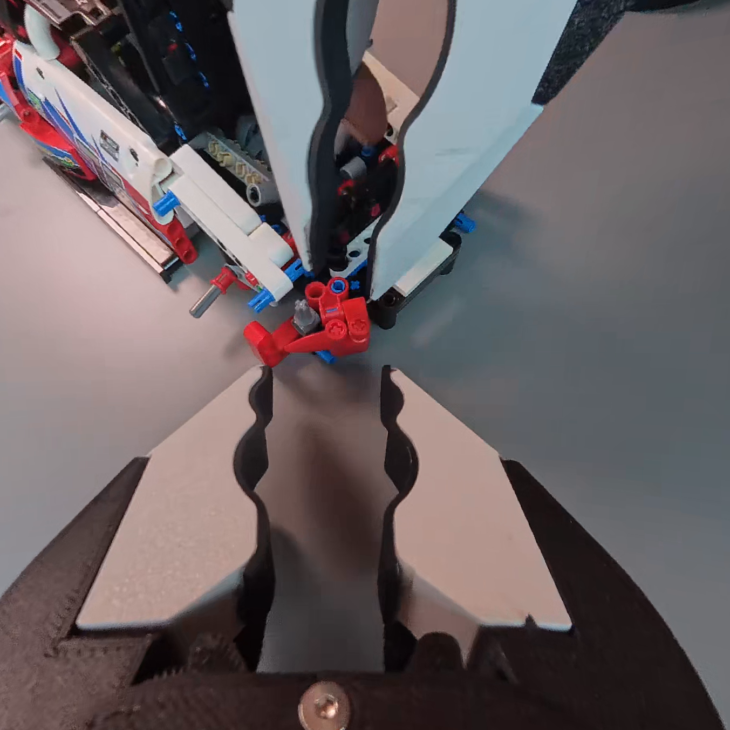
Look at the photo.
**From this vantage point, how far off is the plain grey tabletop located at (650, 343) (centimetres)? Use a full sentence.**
Seen from the camera, the plain grey tabletop located at (650, 343) lies at a depth of 17.3 cm.

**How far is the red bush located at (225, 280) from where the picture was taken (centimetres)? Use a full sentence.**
The red bush located at (225, 280) has a depth from the camera of 16.9 cm.

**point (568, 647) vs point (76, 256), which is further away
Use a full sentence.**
Out of point (568, 647) and point (76, 256), the one further from the camera is point (76, 256).

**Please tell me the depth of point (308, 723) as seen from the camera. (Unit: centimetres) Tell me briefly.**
Point (308, 723) appears at a camera distance of 4.5 cm.

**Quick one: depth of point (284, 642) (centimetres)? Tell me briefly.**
Looking through the camera, point (284, 642) is about 13.0 cm away.

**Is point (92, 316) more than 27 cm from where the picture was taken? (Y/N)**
N

